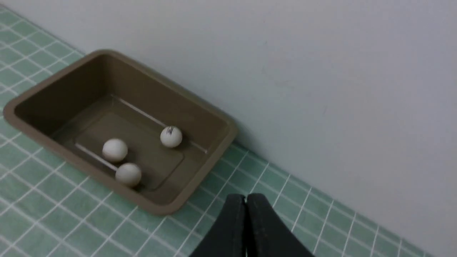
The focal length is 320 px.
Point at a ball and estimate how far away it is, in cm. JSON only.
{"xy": [170, 135], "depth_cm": 54.7}
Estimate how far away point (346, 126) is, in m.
0.464
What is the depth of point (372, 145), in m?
0.465
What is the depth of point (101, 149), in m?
0.531
